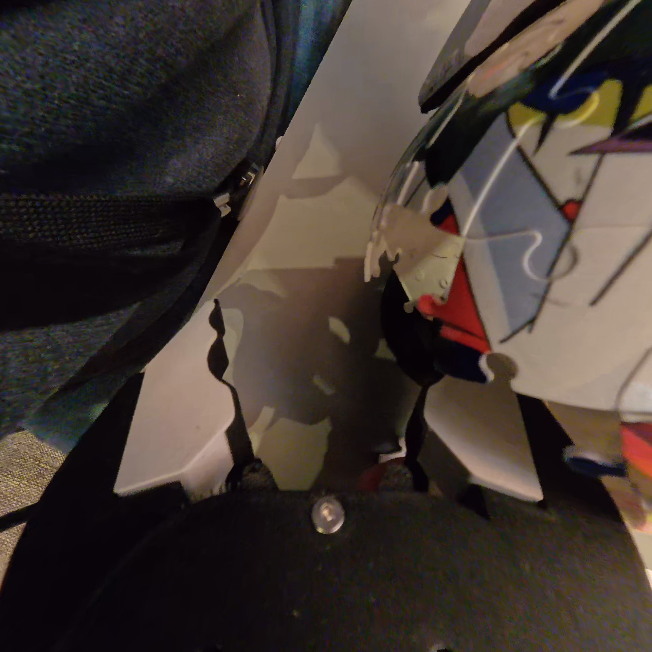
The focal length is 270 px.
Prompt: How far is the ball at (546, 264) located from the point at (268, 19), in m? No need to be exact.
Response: 0.20 m

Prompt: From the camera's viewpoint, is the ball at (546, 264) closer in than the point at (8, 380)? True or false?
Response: True

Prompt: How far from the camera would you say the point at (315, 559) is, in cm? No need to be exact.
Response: 4 cm

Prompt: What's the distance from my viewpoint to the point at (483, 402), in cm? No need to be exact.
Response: 8 cm

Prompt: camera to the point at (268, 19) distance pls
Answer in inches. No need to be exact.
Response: 6 in

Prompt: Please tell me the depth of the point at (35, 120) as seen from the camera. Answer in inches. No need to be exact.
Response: 2 in

